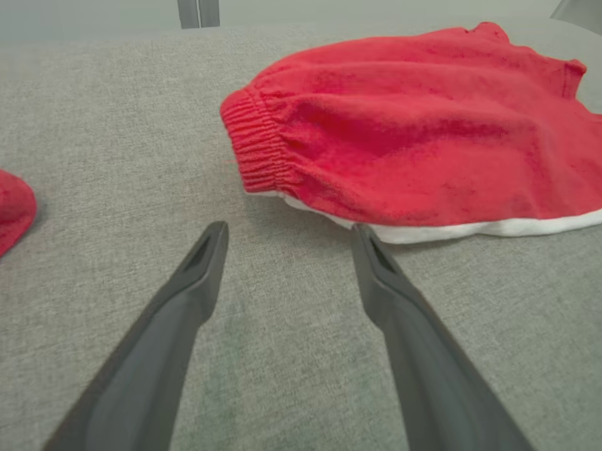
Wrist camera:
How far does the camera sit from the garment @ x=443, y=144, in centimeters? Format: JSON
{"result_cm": 15.5}
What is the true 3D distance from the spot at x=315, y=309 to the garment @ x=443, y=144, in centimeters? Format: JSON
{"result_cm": 10.2}
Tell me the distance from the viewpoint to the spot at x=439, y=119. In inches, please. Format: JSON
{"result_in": 5.9}
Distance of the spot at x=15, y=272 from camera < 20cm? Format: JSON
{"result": true}
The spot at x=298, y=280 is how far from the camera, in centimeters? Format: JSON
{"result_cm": 14.6}
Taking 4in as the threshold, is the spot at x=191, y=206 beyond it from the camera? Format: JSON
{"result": true}
